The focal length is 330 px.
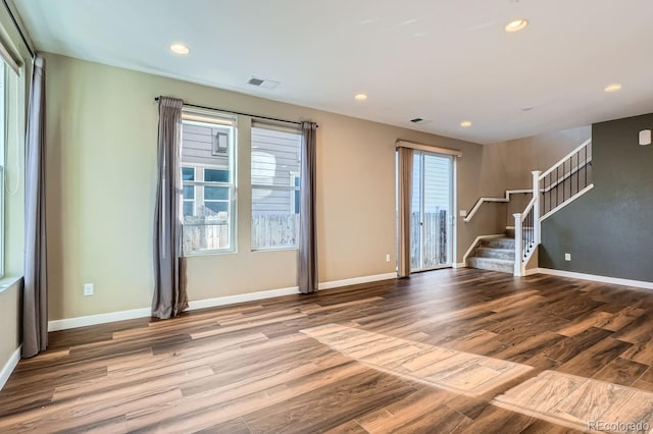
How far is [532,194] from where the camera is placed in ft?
25.5

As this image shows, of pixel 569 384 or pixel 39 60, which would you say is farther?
pixel 39 60

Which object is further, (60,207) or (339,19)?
(60,207)

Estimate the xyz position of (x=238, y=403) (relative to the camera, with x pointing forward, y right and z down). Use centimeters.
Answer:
(205, -55, 117)

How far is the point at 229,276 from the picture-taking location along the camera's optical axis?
4.24 meters

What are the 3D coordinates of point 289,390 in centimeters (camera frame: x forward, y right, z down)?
(220, -25, 117)

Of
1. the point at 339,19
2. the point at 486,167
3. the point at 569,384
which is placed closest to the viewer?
the point at 569,384

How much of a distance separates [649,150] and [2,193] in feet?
26.7

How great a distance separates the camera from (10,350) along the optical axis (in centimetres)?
249

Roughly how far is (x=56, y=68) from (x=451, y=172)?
652 centimetres

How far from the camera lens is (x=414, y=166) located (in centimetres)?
643

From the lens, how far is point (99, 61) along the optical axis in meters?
3.43

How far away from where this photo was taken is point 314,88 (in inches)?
163

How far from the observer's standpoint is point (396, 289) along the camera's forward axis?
16.5 feet

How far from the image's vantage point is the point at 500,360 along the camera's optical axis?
2.62m

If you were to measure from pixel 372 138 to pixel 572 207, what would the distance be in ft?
13.0

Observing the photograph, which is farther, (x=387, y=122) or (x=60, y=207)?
(x=387, y=122)

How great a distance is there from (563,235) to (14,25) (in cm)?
801

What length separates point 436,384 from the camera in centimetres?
226

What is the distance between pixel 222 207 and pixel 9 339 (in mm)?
2329

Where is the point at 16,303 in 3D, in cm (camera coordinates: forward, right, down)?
(263, -249, 69)

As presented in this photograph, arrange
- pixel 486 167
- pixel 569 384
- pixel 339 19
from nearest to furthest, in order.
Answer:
pixel 569 384
pixel 339 19
pixel 486 167

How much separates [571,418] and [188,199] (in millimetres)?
4014
